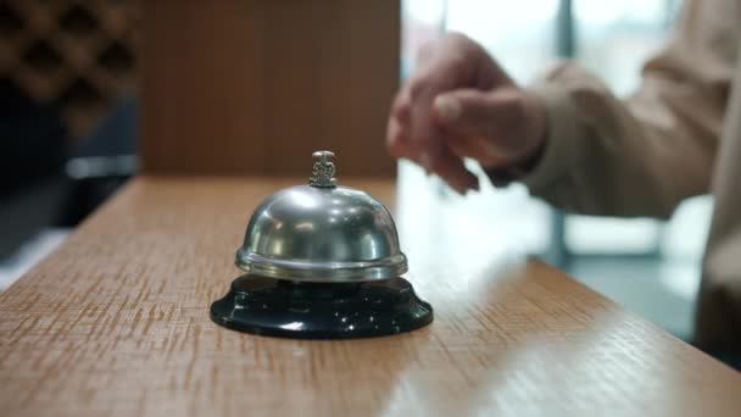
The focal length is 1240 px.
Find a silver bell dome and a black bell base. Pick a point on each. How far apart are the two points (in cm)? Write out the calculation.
Silver bell dome: at (322, 233), depth ≈ 47.4 cm
Black bell base: at (321, 309), depth ≈ 46.4 cm
Difference across the image ≈ 2.8 cm
Depth difference = 47.4 - 46.4 = 1.0 cm
Straight-line distance = √(difference across the image² + depth difference²) = √(2.8² + 1.0²) = 3.0 cm
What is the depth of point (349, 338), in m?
0.45
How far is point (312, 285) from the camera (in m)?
0.48
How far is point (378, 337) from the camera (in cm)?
45.7
